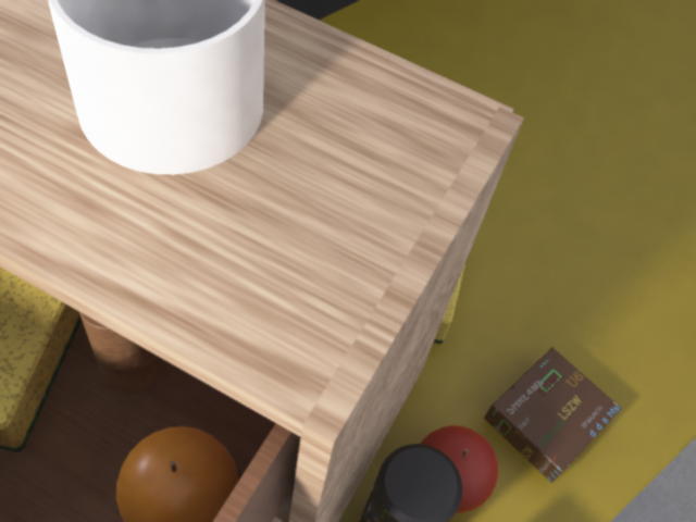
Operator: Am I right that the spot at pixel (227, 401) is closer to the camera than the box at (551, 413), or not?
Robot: Yes
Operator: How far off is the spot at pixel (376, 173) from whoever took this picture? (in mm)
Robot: 401mm
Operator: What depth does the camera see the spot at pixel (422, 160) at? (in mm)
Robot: 408mm
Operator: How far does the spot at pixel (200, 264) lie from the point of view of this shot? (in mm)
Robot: 363mm
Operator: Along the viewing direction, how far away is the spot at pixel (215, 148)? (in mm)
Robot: 384mm
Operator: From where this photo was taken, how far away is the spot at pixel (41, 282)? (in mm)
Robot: 356mm
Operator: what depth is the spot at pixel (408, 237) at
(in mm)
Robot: 382mm
